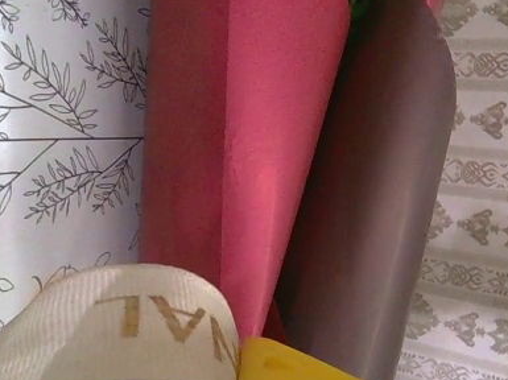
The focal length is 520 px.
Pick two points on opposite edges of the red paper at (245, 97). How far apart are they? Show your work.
Physical size ≈ 5.3 cm
Edge pixels: (150, 93), (326, 102)
Size in pixels = √((326 − 150)² + (102 − 93)²) = 176 px
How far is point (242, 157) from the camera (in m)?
0.133
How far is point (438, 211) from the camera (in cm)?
70.5
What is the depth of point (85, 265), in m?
0.173
